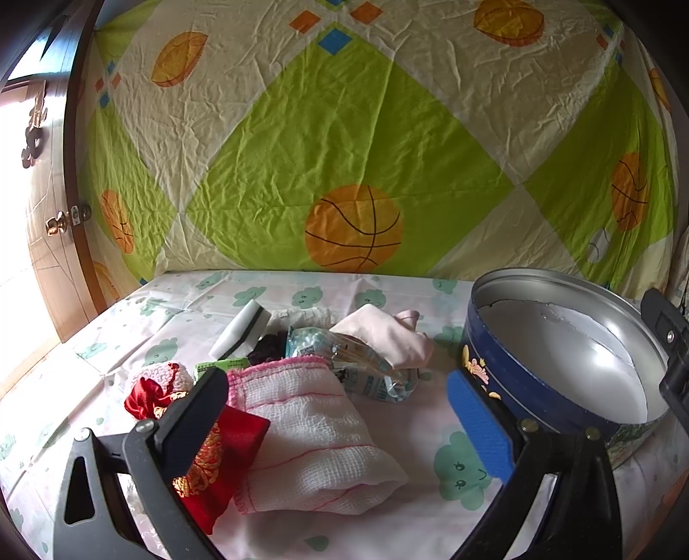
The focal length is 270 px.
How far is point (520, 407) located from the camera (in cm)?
13.0

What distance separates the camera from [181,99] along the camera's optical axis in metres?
0.303

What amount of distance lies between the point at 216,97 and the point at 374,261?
0.379 m

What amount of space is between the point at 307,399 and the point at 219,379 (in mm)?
80

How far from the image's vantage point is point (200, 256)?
462 mm

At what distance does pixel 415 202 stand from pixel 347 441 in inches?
12.22

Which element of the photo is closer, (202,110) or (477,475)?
(477,475)

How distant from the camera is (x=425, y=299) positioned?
0.360 meters

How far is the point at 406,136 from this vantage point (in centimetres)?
29.2

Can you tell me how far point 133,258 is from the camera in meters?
0.500

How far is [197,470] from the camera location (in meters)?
0.091

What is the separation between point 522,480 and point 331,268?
0.402m

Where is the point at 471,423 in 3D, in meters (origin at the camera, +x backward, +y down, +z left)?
(-0.084, 0.050, -0.052)

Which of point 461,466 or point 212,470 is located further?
point 461,466

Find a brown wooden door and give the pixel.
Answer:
[48, 241]

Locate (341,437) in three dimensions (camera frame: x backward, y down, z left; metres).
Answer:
(-0.141, 0.085, -0.003)

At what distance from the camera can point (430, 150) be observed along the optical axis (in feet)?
0.967

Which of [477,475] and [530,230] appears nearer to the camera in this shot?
[477,475]
